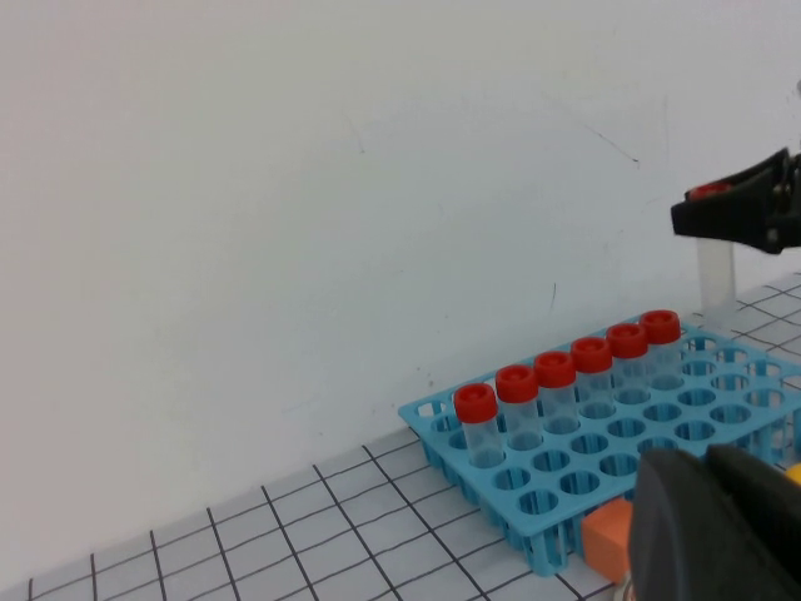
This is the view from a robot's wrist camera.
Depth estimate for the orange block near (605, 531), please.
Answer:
479 mm.
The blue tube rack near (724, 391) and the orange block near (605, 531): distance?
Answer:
173 mm.
